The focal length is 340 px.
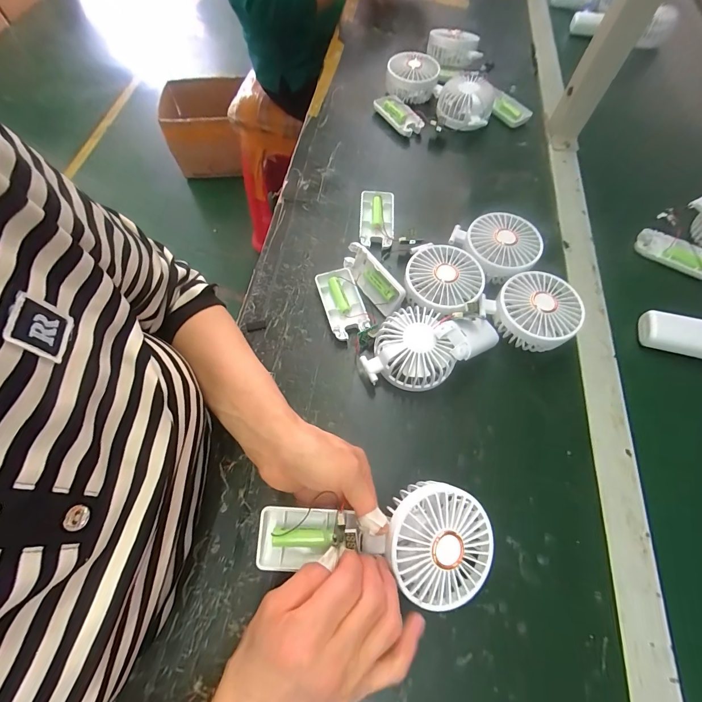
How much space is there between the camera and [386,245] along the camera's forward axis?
0.438 metres

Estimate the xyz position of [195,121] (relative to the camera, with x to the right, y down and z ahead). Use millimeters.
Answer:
(-655, -966, 1421)

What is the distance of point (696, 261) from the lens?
446 mm

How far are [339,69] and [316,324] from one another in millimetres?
534

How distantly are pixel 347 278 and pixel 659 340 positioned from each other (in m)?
0.369

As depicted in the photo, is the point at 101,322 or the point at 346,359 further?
the point at 346,359

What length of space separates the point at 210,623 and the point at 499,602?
9.53 inches

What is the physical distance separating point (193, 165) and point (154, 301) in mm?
1599

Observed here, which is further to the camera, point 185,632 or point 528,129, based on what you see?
point 528,129

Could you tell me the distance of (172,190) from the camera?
1.651 metres

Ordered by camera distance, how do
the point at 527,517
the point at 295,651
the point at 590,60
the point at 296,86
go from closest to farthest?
1. the point at 295,651
2. the point at 527,517
3. the point at 590,60
4. the point at 296,86

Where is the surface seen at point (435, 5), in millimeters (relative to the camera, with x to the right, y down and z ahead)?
(192, -781, 762)

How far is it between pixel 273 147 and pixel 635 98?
896 mm

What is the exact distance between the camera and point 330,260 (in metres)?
0.438

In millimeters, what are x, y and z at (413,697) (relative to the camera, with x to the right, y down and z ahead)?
(48, 268, 261)

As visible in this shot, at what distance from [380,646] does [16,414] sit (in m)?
0.234

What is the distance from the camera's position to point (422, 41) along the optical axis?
689 millimetres

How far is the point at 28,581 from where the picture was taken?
15.1cm

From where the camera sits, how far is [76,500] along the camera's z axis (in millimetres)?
173

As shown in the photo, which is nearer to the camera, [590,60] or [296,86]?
[590,60]

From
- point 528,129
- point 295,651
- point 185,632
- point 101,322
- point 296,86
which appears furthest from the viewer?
point 296,86

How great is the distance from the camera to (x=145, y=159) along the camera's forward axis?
63.73 inches

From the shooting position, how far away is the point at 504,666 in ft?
0.885
